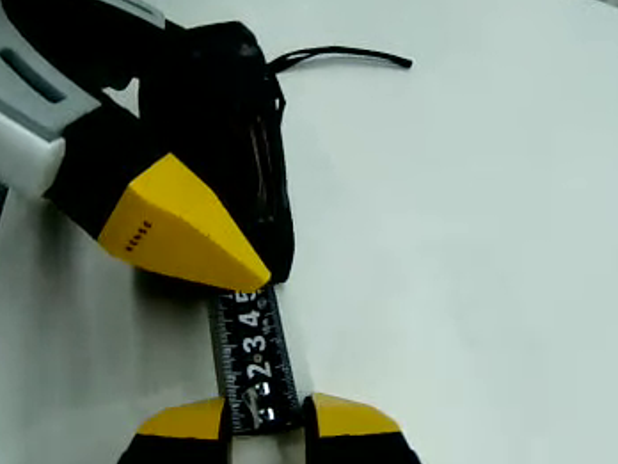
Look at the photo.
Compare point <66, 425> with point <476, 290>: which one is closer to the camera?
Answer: Point <66, 425> and point <476, 290> differ in depth, and the closer of them is point <66, 425>.
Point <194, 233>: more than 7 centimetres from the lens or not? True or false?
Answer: true
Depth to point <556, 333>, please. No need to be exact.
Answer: The camera's distance to point <556, 333> comes out to 14 centimetres.
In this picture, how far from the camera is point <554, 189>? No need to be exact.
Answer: The camera is separated from point <554, 189> by 19 centimetres.
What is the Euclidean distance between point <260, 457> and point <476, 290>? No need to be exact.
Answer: The distance separating point <260, 457> and point <476, 290> is roughly 11 centimetres.
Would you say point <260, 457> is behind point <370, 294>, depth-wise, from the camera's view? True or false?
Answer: false
